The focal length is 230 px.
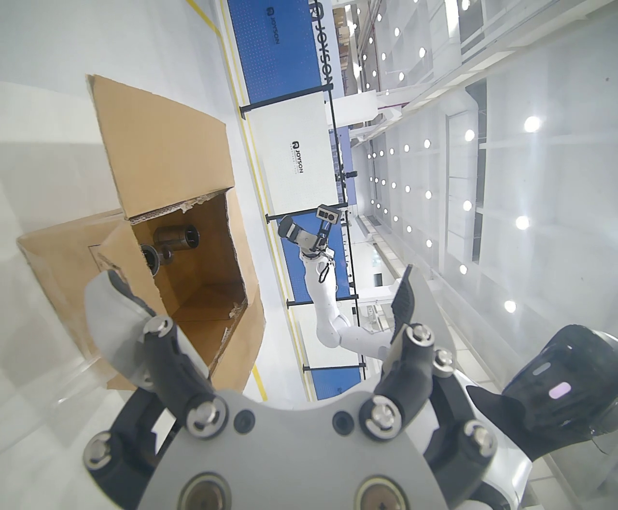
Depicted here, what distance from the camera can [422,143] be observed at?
6436 millimetres

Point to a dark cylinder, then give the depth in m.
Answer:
(176,238), 0.432 m

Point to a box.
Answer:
(165, 145)

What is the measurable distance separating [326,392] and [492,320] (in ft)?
13.679

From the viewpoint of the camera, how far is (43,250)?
0.236m

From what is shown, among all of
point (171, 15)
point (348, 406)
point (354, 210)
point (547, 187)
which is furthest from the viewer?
point (354, 210)

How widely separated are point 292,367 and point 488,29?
22.255 ft

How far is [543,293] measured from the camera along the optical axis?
12.451 ft

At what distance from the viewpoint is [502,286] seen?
15.317 ft

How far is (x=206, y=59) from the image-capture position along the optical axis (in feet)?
6.775

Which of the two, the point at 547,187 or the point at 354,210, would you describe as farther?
the point at 354,210

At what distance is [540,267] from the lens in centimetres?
382.8

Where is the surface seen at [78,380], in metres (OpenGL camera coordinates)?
(-0.286, -0.159, -0.282)

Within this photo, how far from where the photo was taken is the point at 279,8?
7.736 feet

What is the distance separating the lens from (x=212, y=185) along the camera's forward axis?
37.3 centimetres

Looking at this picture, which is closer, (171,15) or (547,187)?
(171,15)

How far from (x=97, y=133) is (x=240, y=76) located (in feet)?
10.032

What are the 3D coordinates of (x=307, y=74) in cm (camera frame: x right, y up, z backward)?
(14.0, 210.6, -255.8)

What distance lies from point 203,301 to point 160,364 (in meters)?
0.468
